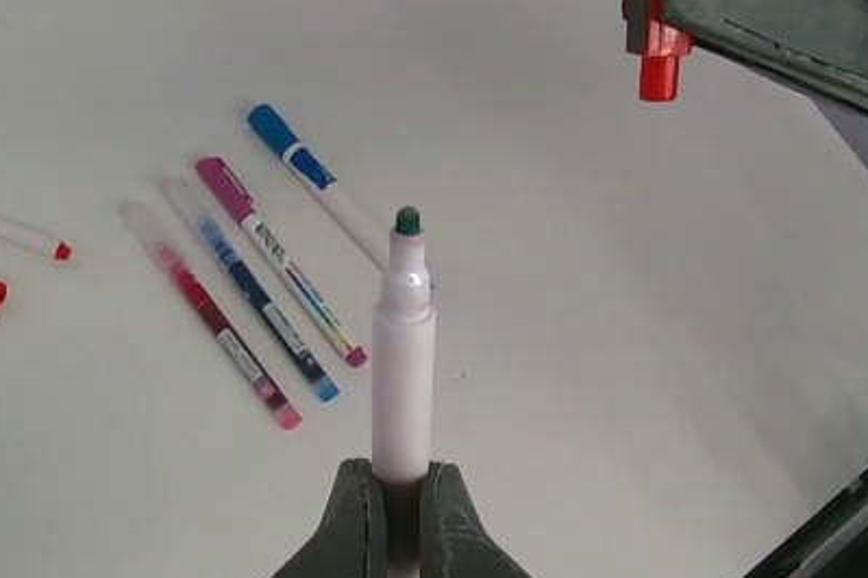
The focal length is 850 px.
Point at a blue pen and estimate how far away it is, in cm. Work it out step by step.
Pixel: (177, 192)
Edge pixels: (167, 177), (333, 398)
Apparent span = sqrt((333 - 167)^2 + (398 - 177)^2) = 276 px
True span ≈ 15.0 cm
Distance from the camera = focal length * true span / apparent span = 850 * 15.0 / 276 = 46.2 cm
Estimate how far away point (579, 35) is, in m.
0.623
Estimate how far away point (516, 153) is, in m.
0.549
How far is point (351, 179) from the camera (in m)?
0.493
